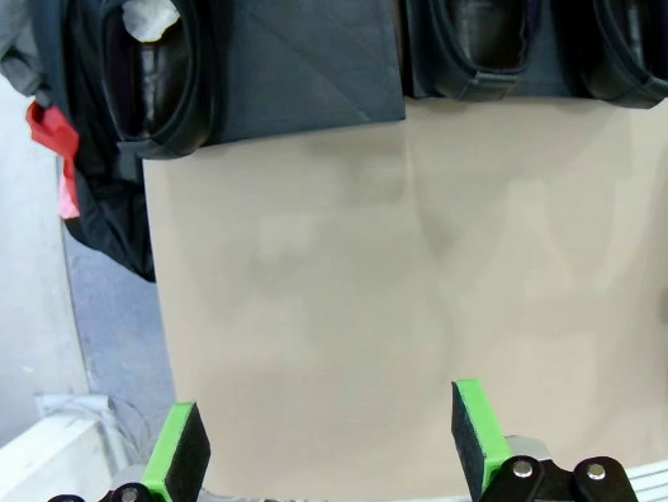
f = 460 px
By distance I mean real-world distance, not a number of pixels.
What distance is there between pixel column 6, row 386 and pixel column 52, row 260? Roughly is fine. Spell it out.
sixty-eight centimetres
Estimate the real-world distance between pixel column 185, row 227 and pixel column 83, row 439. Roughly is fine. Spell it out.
one hundred thirty-nine centimetres
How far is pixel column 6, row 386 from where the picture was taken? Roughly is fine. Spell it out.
one hundred fifty-six centimetres
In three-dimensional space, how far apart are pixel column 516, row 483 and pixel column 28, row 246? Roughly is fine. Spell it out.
one hundred eighty centimetres
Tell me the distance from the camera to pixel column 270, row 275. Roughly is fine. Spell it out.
forty-two centimetres
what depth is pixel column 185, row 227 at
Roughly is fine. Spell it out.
forty-three centimetres
